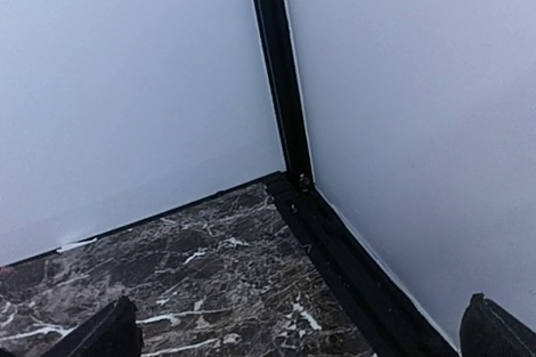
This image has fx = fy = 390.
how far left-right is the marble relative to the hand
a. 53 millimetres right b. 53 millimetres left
b.
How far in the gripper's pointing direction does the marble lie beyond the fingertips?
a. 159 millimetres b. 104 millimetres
a.
